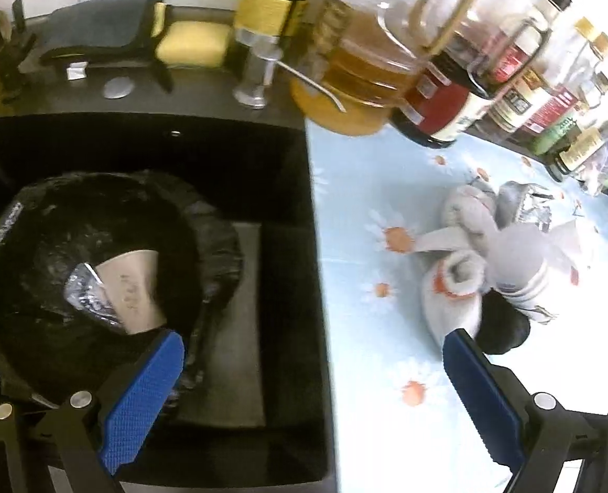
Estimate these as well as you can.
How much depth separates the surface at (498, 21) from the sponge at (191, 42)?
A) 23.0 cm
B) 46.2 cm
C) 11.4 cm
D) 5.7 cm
D
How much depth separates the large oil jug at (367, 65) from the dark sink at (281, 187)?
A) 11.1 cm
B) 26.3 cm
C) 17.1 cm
A
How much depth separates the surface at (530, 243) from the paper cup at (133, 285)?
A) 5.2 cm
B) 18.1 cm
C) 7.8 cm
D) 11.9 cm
D
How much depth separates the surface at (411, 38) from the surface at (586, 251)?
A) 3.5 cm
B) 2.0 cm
A
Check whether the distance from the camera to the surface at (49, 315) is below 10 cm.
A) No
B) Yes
A
